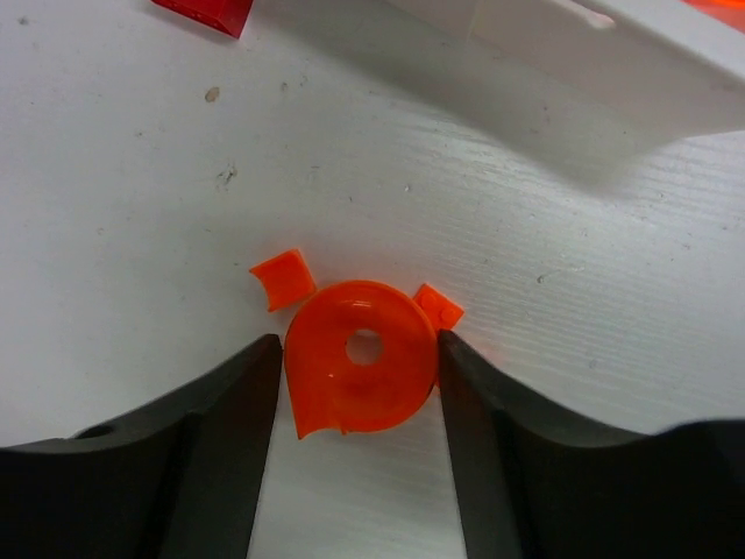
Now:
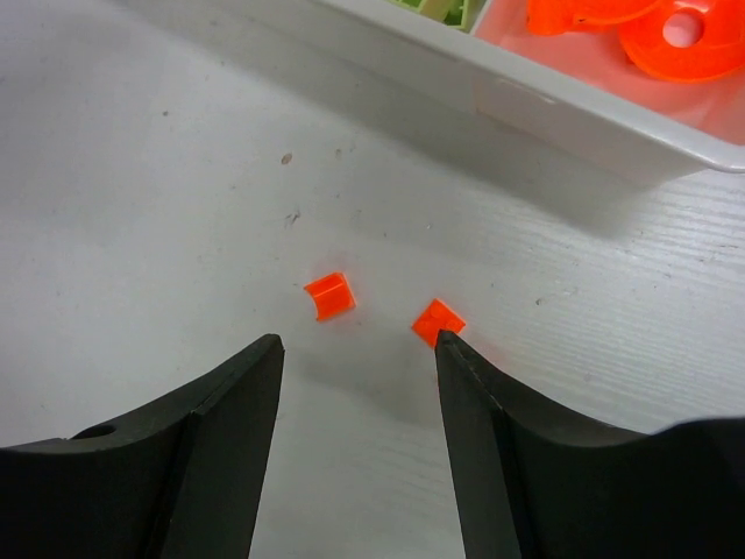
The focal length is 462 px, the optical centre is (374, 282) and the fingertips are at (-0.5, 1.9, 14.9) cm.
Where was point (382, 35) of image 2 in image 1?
out of view
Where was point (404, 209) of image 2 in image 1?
[375, 165]
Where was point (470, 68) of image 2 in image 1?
out of view
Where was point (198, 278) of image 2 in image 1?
[102, 258]
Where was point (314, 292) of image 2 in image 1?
[263, 275]
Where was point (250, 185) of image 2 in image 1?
[164, 131]
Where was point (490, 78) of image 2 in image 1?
out of view
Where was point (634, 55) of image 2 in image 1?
out of view
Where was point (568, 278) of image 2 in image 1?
[575, 251]
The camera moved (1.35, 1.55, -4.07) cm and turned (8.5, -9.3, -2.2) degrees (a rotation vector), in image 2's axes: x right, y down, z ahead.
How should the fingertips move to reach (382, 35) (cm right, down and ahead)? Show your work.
Same point in image 1: out of view, so can't triangulate
Depth by eye ≈ 13.9 cm
Right of the camera = (x - centre x) · depth / focal length = (382 - 374) · 13.9 / 462 = 0.2 cm
Down from the camera = (y - centre y) · depth / focal length = (35 - 282) · 13.9 / 462 = -7.4 cm
Offset = (right, down, depth) - fingertips = (0.2, -7.4, 13.9) - (-0.5, 1.9, 14.9) = (0.7, -9.3, -1.0) cm
Is that point where the fingertips would close? no
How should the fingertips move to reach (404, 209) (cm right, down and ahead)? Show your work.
Same point in image 1: (375, 165)
Lens distortion: small
Without the rotation = (375, 165) rotated by (-8.5, 9.3, 2.2) degrees = (453, 236)
Disparity in x = 453 - 404 = 49 px
Pixels from centre = 453 - 374 = 79 px
Depth = (focal length · move right - pixels from centre · move ahead) / disparity = (462 · 1.35 - 79 · (-4.07)) / 49 = (623.7 - (-321.53)) / 49 = 945.23 / 49 = 19.3 cm
Right of the camera = (x - centre x) · depth / focal length = (404 - 374) · 19.3 / 462 = 1.3 cm
Down from the camera = (y - centre y) · depth / focal length = (209 - 282) · 19.3 / 462 = -3.0 cm
Offset = (right, down, depth) - fingertips = (1.3, -3.0, 19.3) - (-0.5, 1.9, 14.9) = (1.8, -4.9, 4.4) cm
Is that point where the fingertips would close? no
